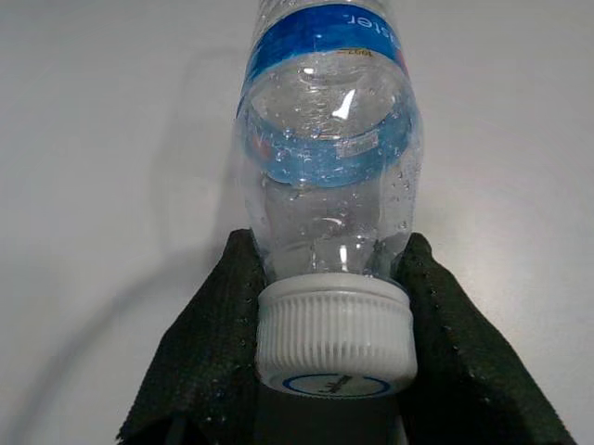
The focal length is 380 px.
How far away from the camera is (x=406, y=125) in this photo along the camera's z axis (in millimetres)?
92

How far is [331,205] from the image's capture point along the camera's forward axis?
0.266ft

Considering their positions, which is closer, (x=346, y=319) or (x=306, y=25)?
(x=346, y=319)

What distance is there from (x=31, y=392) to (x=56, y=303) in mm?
25

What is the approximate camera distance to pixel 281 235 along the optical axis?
0.081 metres

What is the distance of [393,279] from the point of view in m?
0.081

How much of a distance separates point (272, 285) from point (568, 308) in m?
0.088

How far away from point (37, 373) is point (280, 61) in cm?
10.6

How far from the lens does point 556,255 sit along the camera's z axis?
0.375ft

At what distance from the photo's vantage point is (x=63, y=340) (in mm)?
107

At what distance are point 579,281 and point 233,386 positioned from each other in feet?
0.343

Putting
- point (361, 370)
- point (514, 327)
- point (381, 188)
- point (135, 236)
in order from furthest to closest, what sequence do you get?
1. point (135, 236)
2. point (514, 327)
3. point (381, 188)
4. point (361, 370)

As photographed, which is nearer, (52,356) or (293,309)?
(293,309)

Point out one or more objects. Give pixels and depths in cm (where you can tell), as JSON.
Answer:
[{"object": "clear plastic bottle", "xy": [329, 139]}, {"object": "white cap", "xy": [333, 338], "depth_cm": 6.3}]

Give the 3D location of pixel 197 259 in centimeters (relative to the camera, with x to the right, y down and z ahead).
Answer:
(-3.3, 1.3, 12.3)

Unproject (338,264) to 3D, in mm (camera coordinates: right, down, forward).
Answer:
(8, 9, 74)

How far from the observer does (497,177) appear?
132 mm

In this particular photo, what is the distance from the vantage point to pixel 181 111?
16.6 centimetres
